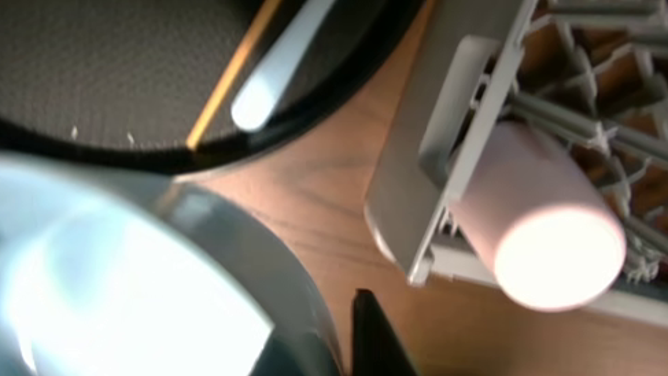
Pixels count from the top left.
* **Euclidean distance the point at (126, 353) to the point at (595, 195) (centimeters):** 20
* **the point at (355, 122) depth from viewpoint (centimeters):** 28
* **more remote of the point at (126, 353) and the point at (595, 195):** point at (595, 195)
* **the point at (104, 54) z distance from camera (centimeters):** 25
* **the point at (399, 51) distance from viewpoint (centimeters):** 26
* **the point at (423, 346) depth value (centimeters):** 34
